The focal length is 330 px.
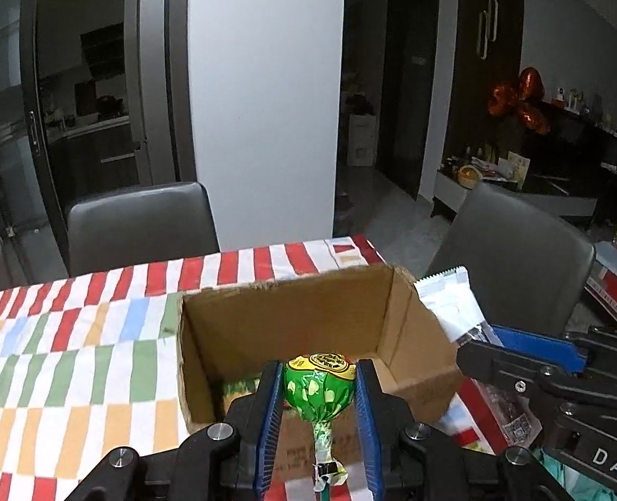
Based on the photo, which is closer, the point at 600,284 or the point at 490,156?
the point at 600,284

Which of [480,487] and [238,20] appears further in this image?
[238,20]

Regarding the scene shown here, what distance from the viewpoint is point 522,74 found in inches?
78.86

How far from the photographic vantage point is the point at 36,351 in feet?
1.316

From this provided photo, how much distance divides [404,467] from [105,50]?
12.589 ft

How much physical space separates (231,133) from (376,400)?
1.309m

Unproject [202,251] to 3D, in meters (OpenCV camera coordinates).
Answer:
(-0.243, 0.000, 0.735)

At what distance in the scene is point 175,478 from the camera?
0.057m

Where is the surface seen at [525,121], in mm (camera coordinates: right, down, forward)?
(1591, -1013, 1969)

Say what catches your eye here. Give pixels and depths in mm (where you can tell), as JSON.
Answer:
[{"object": "green packet", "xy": [238, 387]}, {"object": "open cardboard box", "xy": [236, 318], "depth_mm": 329}, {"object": "green-wrapped lollipop", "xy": [321, 387], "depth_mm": 102}]

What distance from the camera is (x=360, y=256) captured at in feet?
2.129

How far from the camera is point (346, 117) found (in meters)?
3.401

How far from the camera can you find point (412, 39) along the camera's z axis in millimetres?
2507

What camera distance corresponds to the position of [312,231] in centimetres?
158.0

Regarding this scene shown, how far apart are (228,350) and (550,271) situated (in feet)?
2.110

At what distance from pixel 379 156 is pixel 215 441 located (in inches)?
145.60

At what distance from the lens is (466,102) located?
2.128m

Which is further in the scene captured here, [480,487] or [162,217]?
[162,217]
